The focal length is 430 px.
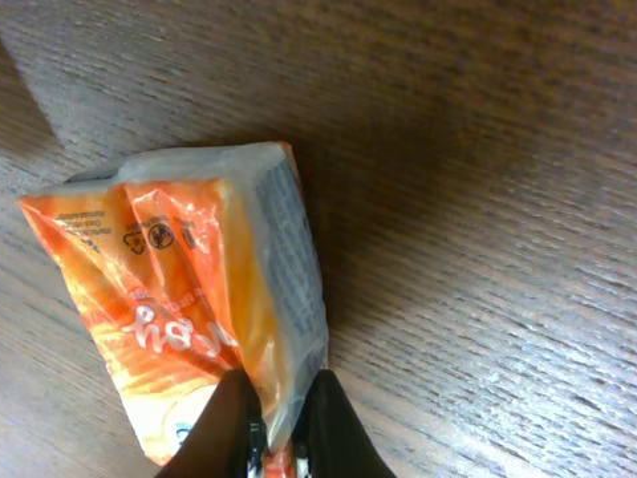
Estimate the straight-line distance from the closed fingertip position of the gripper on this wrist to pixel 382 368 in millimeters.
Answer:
25

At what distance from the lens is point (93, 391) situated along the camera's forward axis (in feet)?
0.45

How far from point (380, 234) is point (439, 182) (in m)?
0.01

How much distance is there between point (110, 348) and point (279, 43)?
0.239 ft

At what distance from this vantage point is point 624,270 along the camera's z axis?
7.7cm

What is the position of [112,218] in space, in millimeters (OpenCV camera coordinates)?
(-40, -4, 79)

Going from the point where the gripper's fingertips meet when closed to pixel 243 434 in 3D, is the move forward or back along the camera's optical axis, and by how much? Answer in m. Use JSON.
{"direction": "back", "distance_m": 0.025}

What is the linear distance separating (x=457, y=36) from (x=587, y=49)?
18mm

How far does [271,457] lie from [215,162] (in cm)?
5.6

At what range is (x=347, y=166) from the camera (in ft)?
0.27

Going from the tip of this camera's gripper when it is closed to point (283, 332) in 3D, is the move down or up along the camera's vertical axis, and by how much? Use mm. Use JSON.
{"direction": "up", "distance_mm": 17}

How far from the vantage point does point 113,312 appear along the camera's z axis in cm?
8.7

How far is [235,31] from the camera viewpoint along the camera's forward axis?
0.08 metres

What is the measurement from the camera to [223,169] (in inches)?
2.89

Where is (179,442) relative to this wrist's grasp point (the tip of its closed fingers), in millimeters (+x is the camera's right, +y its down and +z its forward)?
(-22, 12, 2)

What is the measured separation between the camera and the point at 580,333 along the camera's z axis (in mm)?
84

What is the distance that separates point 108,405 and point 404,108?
0.13 meters

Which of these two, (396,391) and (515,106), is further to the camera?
(396,391)

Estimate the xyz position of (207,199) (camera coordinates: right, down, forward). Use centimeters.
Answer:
(-1.8, -0.6, 6.9)

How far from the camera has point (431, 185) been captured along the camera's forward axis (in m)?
0.08

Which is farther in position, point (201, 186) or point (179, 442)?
point (179, 442)

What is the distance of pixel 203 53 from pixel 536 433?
10.3cm

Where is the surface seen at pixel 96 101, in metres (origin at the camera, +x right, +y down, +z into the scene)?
(-0.051, -0.031, 0.093)

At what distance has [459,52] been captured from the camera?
0.07 m
